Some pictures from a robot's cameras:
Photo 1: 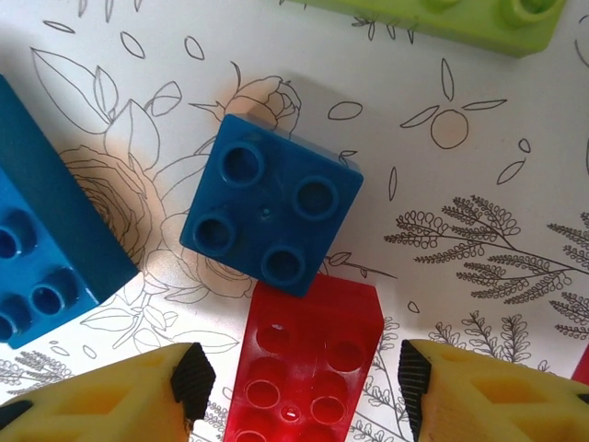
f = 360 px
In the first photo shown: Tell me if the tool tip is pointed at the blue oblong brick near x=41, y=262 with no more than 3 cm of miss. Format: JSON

{"answer": false}

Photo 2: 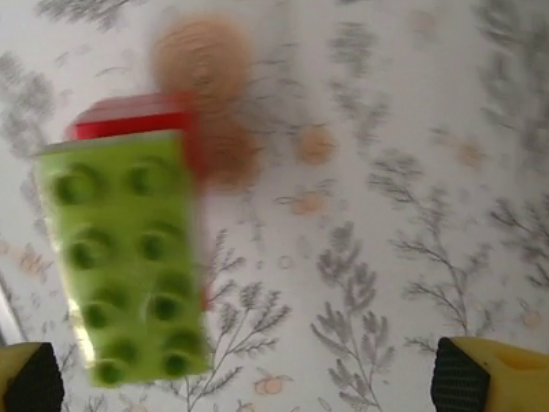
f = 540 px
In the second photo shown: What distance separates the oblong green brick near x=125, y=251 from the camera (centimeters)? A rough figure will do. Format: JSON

{"answer_cm": 13}

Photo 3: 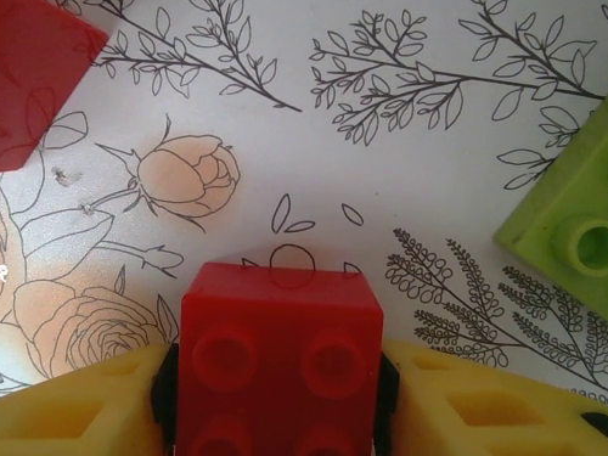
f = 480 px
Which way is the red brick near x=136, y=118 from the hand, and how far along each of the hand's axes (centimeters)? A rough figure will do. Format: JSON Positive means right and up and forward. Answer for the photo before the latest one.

{"right_cm": -3, "up_cm": 2, "forward_cm": 7}

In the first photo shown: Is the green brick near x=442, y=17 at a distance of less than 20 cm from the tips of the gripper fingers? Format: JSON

{"answer": true}

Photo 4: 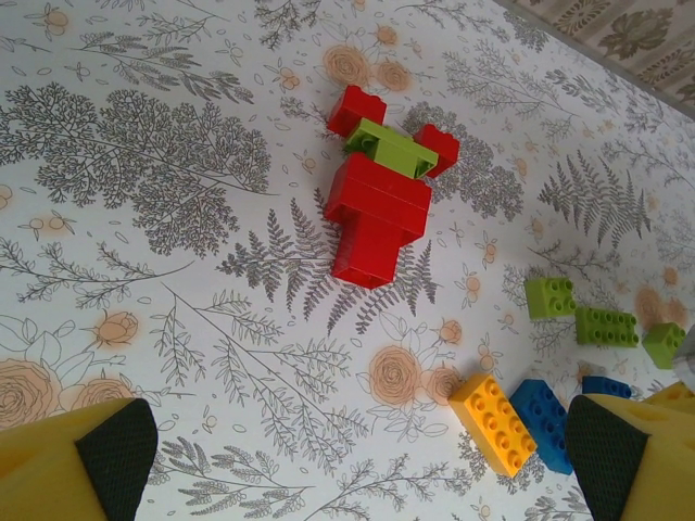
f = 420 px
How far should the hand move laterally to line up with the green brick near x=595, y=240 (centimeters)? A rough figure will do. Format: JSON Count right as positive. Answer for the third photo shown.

{"right_cm": 5}

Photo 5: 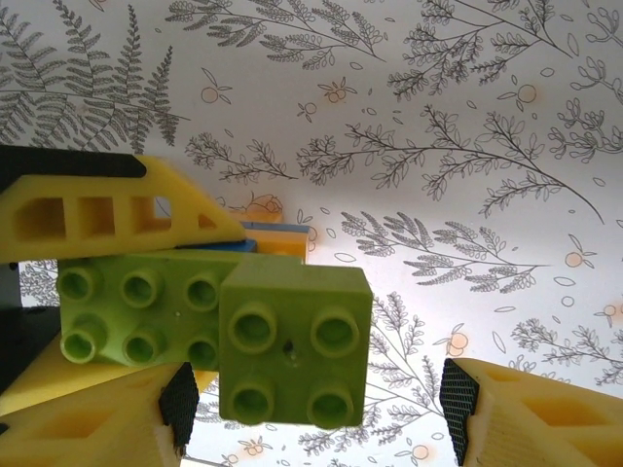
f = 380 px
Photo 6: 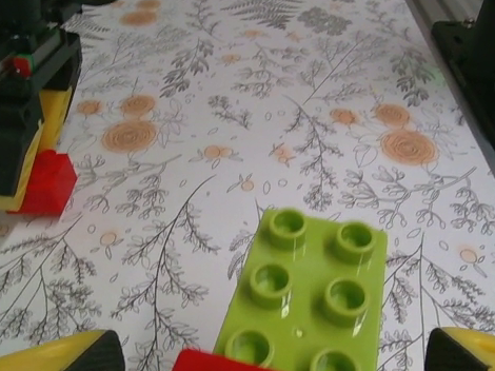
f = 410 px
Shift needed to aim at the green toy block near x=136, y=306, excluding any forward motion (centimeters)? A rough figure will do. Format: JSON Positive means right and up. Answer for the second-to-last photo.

{"right_cm": -5, "up_cm": 2}

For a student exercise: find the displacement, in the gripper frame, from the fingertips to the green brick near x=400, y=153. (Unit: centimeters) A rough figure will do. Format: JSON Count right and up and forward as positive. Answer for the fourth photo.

{"right_cm": 3, "up_cm": 1, "forward_cm": 23}

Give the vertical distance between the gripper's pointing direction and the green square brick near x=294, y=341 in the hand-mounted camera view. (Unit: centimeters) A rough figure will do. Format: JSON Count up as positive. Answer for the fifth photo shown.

{"up_cm": 2}

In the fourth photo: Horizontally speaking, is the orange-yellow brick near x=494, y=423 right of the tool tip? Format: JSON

{"answer": true}

